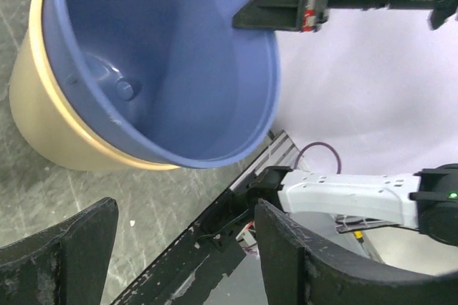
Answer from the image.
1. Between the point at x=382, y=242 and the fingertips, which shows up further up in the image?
the fingertips
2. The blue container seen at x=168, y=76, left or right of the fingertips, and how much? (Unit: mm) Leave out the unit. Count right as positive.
-38
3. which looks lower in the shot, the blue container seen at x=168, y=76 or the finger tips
the finger tips
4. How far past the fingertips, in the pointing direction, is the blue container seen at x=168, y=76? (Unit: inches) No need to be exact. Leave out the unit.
11
